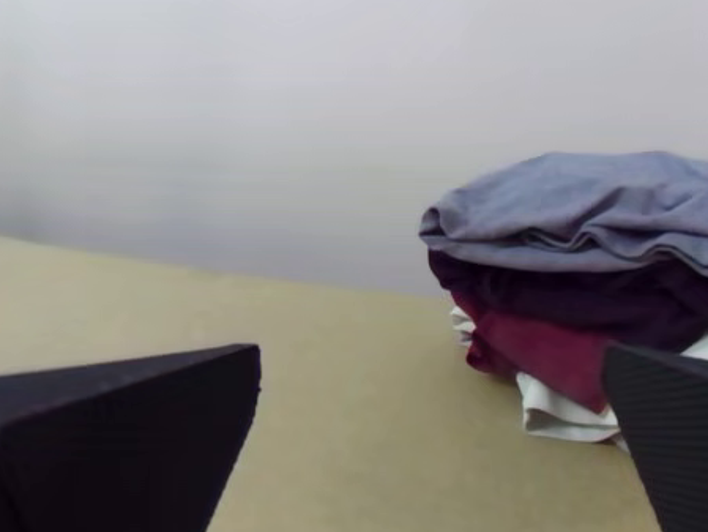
What depth would a depth sensor at the camera report for point x=313, y=318 (cm)? A rough figure will do. -> ~52 cm.
Quick sanity check: point x=680, y=232 more than 60 cm out from the camera? Reply YES or NO. -> NO.
Is it point x=396, y=250 or point x=532, y=449 that's closer to the camera? -> Point x=532, y=449.
